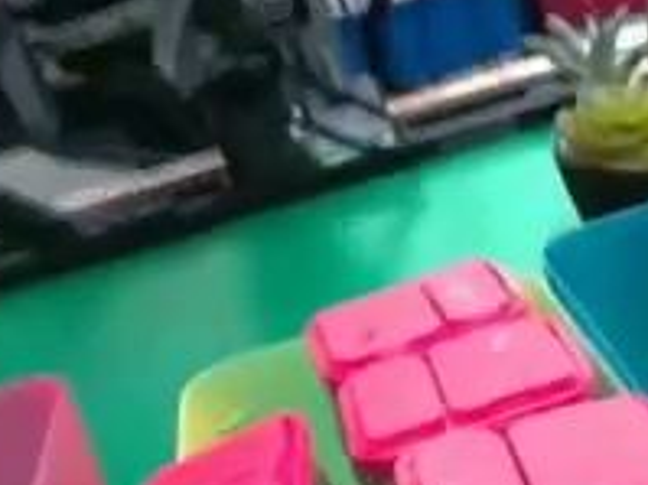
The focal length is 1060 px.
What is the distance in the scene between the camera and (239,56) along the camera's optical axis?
52.3 cm

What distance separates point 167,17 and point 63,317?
239 millimetres

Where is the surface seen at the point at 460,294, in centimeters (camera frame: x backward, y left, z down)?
(-32.5, -4.2, 1.6)

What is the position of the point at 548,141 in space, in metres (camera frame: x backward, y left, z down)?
(-0.685, -0.146, -0.065)

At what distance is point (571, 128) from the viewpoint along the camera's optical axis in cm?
47.6

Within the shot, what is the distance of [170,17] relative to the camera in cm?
47.3

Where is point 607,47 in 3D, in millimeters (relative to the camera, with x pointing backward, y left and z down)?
(-500, -134, -93)

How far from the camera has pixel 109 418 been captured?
1.704 ft

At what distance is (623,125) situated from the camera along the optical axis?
0.454m

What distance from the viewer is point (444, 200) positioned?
643mm

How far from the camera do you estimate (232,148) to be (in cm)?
71.4

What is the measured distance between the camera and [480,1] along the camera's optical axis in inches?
92.67

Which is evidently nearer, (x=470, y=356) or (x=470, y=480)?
(x=470, y=480)

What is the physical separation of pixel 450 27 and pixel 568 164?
6.392 feet

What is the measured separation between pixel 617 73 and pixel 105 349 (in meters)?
0.301

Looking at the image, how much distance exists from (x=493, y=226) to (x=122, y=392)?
0.211 meters

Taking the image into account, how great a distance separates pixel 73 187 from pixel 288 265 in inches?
12.07

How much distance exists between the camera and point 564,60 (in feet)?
1.692

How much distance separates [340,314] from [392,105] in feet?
1.588
